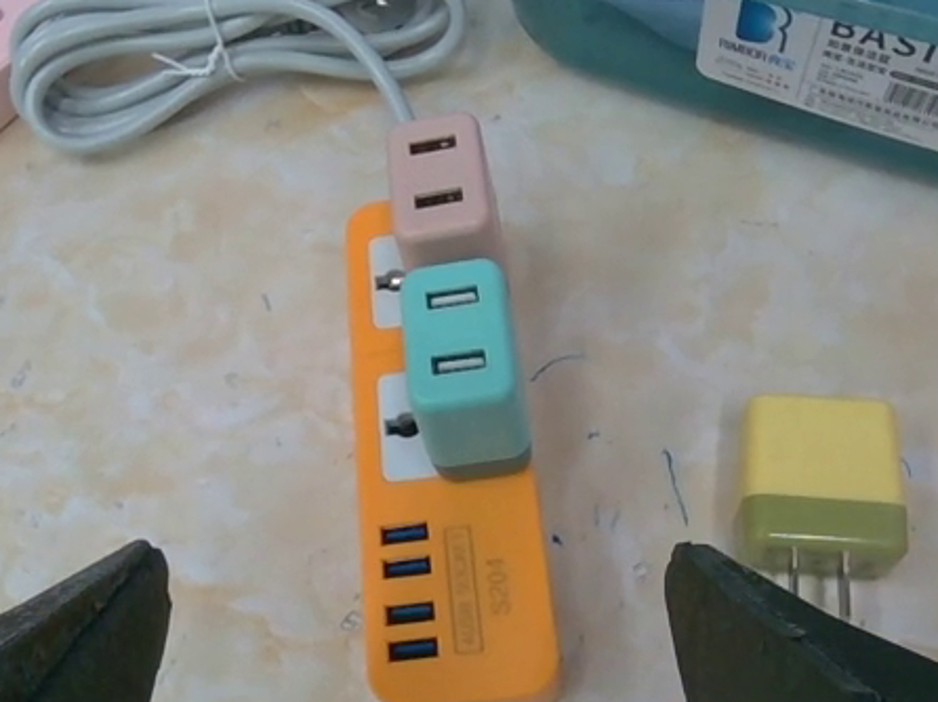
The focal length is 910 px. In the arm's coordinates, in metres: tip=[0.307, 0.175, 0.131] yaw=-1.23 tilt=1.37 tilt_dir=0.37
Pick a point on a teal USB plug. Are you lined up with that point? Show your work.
Teal USB plug: pixel (463, 373)
Going straight down, the gripper lands at: (480, 684)
Gap right in the picture ≈ 0.003 m
Gap up in the picture ≈ 0.059 m
Picture right, in the arm's axes = (cos(yaw), sin(yaw)) = (cos(-1.23), sin(-1.23)) = (0.334, -0.942)
Picture up, in the arm's axes = (-sin(yaw), cos(yaw)) = (0.942, 0.334)
Move = gap right · picture right + gap up · picture up = 0.003 · (0.334, -0.942) + 0.059 · (0.942, 0.334) = (0.057, 0.017) m
Target = tip + move = (0.307, 0.175) + (0.057, 0.017) = (0.364, 0.192) m
Distance to move = √(0.057² + 0.017²) = 0.059 m
Lined up (within 0.02 m)? 0.059 ≥ 0.02, so no
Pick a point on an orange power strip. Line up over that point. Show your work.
Orange power strip: pixel (457, 593)
Going straight down, the gripper lands at: (480, 684)
Gap right in the picture ≈ -0.006 m
Gap up in the picture ≈ 0.023 m
Picture right, in the arm's axes = (cos(yaw), sin(yaw)) = (cos(-1.23), sin(-1.23)) = (0.334, -0.942)
Picture up, in the arm's axes = (-sin(yaw), cos(yaw)) = (0.942, 0.334)
Move = gap right · picture right + gap up · picture up = -0.006 · (0.334, -0.942) + 0.023 · (0.942, 0.334) = (0.020, 0.013) m
Target = tip + move = (0.307, 0.175) + (0.020, 0.013) = (0.327, 0.188) m
Distance to move = √(0.020² + 0.013²) = 0.024 m
Lined up before moving (within 0.02 m)? 0.024 ≥ 0.02, so no
